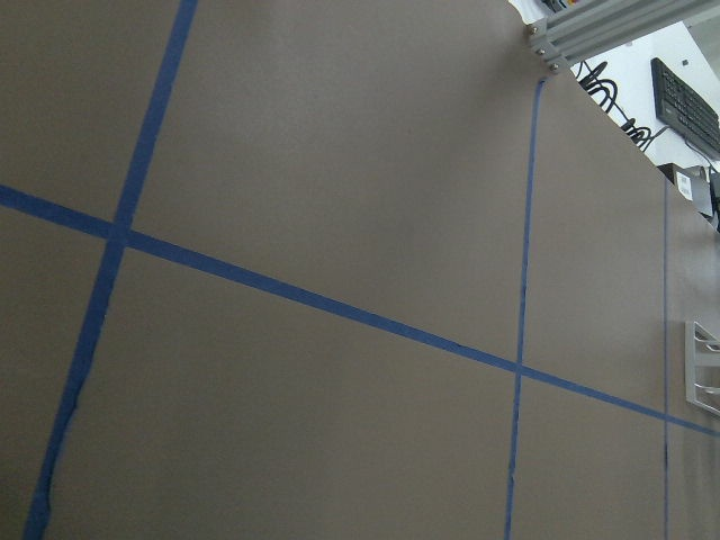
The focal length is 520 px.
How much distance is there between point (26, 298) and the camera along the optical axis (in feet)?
0.849

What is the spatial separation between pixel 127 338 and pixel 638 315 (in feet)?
2.284

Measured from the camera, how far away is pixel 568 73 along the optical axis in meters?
0.678

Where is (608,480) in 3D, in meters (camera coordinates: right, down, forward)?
(0.300, 0.253, 0.634)

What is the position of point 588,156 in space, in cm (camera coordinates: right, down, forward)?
(30.2, -15.4, 69.2)

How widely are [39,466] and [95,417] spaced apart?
0.032 metres

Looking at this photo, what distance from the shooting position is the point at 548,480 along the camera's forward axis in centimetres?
54.7

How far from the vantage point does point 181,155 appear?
0.320 m

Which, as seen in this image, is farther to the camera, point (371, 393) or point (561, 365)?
point (561, 365)

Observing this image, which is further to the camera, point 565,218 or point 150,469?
point 565,218

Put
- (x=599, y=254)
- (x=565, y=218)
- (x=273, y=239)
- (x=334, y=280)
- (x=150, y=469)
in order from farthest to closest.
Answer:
1. (x=599, y=254)
2. (x=565, y=218)
3. (x=334, y=280)
4. (x=273, y=239)
5. (x=150, y=469)

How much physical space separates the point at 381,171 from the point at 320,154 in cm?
6.4

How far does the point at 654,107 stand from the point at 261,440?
1213mm

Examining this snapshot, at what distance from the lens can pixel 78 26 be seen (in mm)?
287

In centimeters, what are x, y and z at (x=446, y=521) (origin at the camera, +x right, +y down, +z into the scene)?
(7.2, 20.9, 43.9)

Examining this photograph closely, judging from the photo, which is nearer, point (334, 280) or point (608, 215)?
point (334, 280)

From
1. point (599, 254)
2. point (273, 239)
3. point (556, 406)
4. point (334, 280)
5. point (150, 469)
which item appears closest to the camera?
point (150, 469)

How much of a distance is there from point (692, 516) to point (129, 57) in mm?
955

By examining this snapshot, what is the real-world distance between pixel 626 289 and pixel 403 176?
0.445 metres

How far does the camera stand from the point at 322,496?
361 mm

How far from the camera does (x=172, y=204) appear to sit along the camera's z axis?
1.027 ft

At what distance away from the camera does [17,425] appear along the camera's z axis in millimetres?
251

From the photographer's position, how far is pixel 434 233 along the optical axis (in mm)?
469
